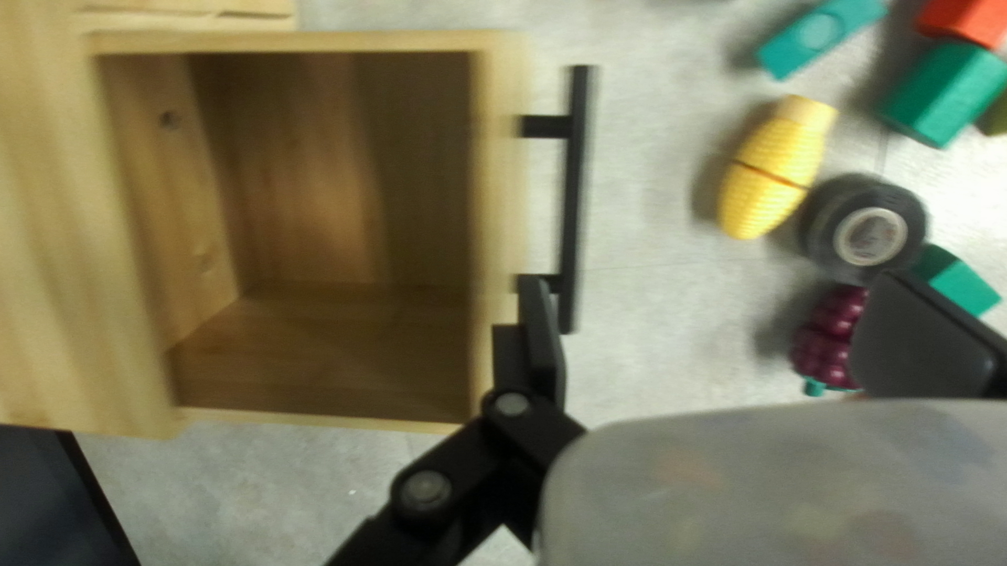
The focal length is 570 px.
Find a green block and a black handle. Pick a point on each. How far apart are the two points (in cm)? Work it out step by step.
Green block: at (956, 83), depth ≈ 25.8 cm
Black handle: at (540, 126), depth ≈ 24.5 cm
Difference across the image ≈ 19.2 cm
Depth difference = 25.8 - 24.5 = 1.3 cm
Straight-line distance = sqrt(difference across the image^2 + depth difference^2) = sqrt(19.2^2 + 1.3^2) = 19.2 cm
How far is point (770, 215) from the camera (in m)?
0.297
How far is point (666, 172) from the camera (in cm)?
32.9
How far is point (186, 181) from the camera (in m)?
0.299
